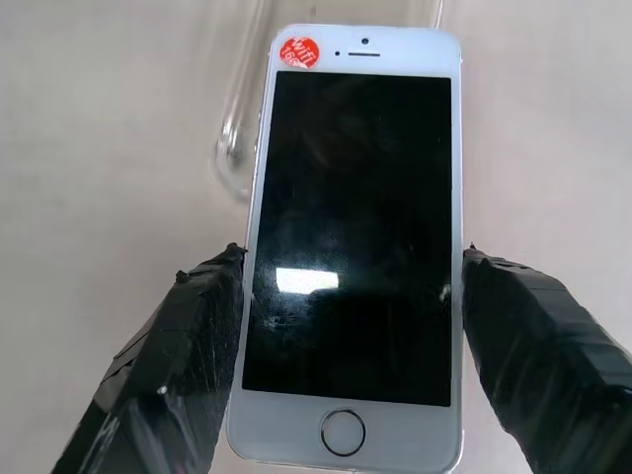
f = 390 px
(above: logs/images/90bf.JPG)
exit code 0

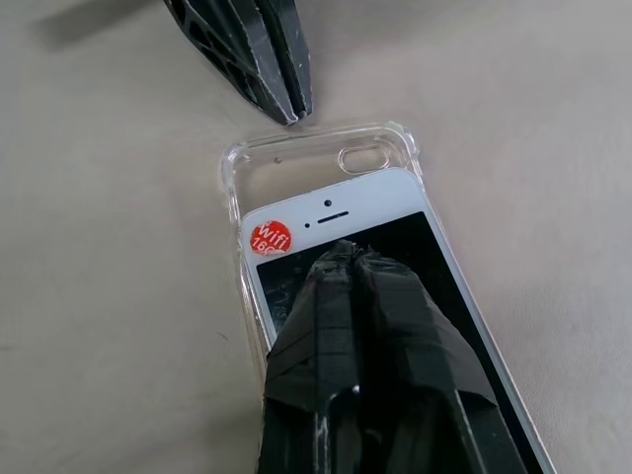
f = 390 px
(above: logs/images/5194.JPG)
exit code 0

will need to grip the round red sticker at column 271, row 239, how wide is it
0.4 in.
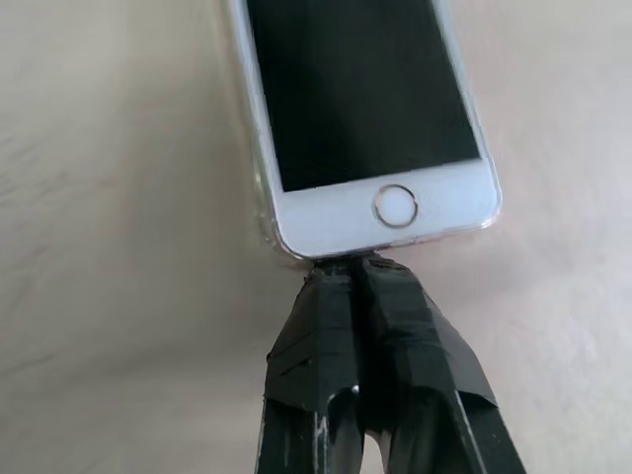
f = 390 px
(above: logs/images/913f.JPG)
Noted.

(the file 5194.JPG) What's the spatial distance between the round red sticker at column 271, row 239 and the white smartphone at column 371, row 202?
1.2 in.
